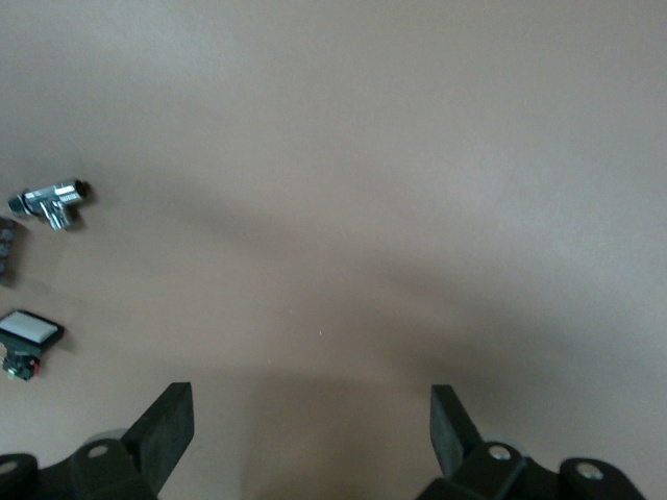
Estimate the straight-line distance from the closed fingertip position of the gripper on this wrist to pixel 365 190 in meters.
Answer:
0.232

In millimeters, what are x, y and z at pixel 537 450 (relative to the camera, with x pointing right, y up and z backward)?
(213, -209, -426)

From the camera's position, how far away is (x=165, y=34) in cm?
32.9

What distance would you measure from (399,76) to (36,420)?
0.488 m

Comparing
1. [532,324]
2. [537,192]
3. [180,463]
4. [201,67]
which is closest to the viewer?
[201,67]

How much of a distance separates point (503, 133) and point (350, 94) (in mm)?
137

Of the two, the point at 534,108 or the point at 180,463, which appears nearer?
the point at 534,108

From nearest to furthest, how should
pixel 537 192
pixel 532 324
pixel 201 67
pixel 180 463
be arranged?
pixel 201 67, pixel 537 192, pixel 532 324, pixel 180 463

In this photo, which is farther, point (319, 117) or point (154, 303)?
point (154, 303)

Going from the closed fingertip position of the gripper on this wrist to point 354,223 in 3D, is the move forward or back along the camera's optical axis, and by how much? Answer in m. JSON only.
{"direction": "forward", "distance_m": 0.202}

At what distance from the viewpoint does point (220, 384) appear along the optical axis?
404mm

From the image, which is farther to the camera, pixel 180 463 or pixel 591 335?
pixel 180 463

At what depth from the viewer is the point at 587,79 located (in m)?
0.339

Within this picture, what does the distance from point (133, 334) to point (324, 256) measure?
0.202 metres

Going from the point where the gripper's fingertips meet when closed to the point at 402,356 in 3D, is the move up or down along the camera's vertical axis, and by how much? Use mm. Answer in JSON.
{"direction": "down", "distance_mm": 39}

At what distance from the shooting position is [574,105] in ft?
1.129

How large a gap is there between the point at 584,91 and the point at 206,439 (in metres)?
0.486

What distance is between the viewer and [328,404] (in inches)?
16.16

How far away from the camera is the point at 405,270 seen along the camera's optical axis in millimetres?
378

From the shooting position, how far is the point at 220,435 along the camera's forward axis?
41.8 cm

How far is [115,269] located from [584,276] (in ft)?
1.450

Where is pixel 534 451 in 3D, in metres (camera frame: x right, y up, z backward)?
(0.210, -0.210, -0.426)

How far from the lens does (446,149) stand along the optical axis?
0.352 metres

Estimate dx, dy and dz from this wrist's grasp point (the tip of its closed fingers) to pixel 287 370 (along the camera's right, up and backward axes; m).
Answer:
(-0.039, -0.053, -0.236)

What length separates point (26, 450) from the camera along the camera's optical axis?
42.0 centimetres

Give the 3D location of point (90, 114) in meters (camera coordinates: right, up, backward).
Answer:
(-0.211, 0.120, -0.343)

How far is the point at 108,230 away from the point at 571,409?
0.489 meters
